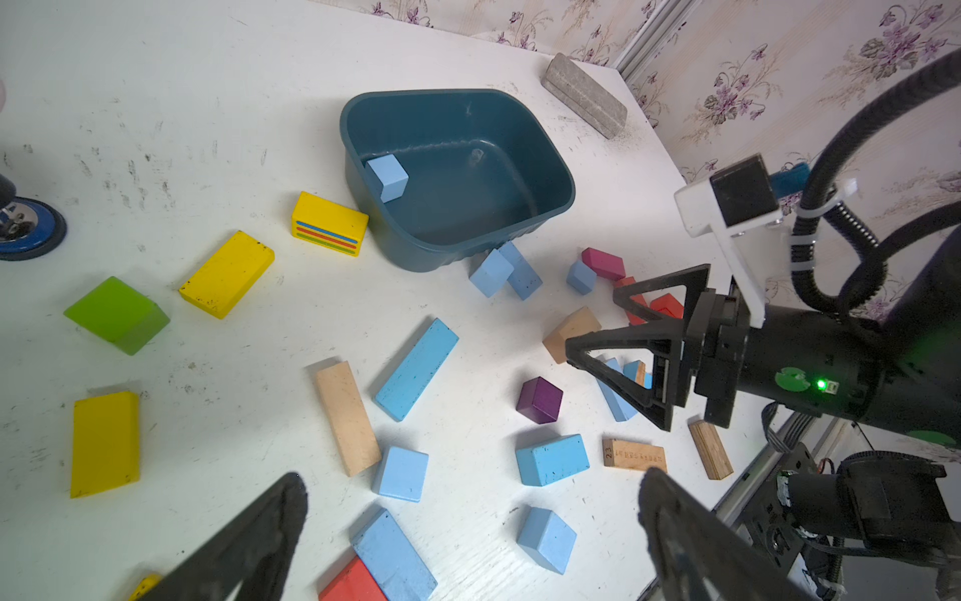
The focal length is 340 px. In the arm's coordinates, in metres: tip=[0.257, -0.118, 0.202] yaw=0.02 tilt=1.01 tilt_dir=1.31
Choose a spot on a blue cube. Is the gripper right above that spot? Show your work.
Blue cube: at (398, 481)
Spot straight below the gripper: (377, 486)
Offset right in the picture ~ 0.013 m
Offset up in the picture ~ 0.003 m
Picture right, in the arm's axes = (cos(yaw), sin(yaw)) = (cos(0.02), sin(0.02)) = (1.000, 0.020)
Picture up, in the arm's axes = (-sin(yaw), cos(yaw)) = (-0.020, 1.000)
Move = offset right * picture right + offset up * picture up = 0.013 * (1.000, 0.020) + 0.003 * (-0.020, 1.000) = (0.013, 0.003) m
Target = tip + move = (0.257, -0.118) + (0.013, 0.003) = (0.270, -0.115) m
Length of the move = sqrt(0.013**2 + 0.003**2) = 0.013 m
Lined up (within 0.02 m)? 0.013 < 0.02, so yes
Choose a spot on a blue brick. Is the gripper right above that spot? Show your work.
Blue brick: at (398, 395)
Spot straight below the gripper: (377, 486)
Offset right in the picture ~ 0.010 m
Offset up in the picture ~ 0.061 m
Picture right, in the arm's axes = (cos(yaw), sin(yaw)) = (cos(0.02), sin(0.02)) = (1.000, 0.020)
Picture up, in the arm's axes = (-sin(yaw), cos(yaw)) = (-0.020, 1.000)
Move = offset right * picture right + offset up * picture up = 0.010 * (1.000, 0.020) + 0.061 * (-0.020, 1.000) = (0.009, 0.061) m
Target = tip + move = (0.257, -0.118) + (0.009, 0.061) = (0.266, -0.057) m
Length of the move = sqrt(0.009**2 + 0.061**2) = 0.062 m
Lined up (within 0.02 m)? 0.062 >= 0.02, so no
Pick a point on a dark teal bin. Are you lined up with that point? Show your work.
Dark teal bin: at (492, 182)
Spot straight below the gripper: (377, 486)
Offset right in the picture ~ 0.105 m
Offset up in the picture ~ 0.319 m
Picture right, in the arm's axes = (cos(yaw), sin(yaw)) = (cos(0.02), sin(0.02)) = (1.000, 0.020)
Picture up, in the arm's axes = (-sin(yaw), cos(yaw)) = (-0.020, 1.000)
Move = offset right * picture right + offset up * picture up = 0.105 * (1.000, 0.020) + 0.319 * (-0.020, 1.000) = (0.099, 0.321) m
Target = tip + move = (0.257, -0.118) + (0.099, 0.321) = (0.356, 0.203) m
Length of the move = sqrt(0.099**2 + 0.321**2) = 0.336 m
Lined up (within 0.02 m)? 0.336 >= 0.02, so no
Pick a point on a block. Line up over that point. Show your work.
Block: at (115, 311)
Spot straight below the gripper: (377, 486)
Offset right in the picture ~ -0.169 m
Offset up in the picture ~ 0.088 m
Picture right, in the arm's axes = (cos(yaw), sin(yaw)) = (cos(0.02), sin(0.02)) = (1.000, 0.020)
Picture up, in the arm's axes = (-sin(yaw), cos(yaw)) = (-0.020, 1.000)
Move = offset right * picture right + offset up * picture up = -0.169 * (1.000, 0.020) + 0.088 * (-0.020, 1.000) = (-0.171, 0.085) m
Target = tip + move = (0.257, -0.118) + (-0.171, 0.085) = (0.086, -0.033) m
Length of the move = sqrt((-0.171)**2 + 0.085**2) = 0.191 m
Lined up before the move (within 0.02 m)? 0.191 >= 0.02, so no
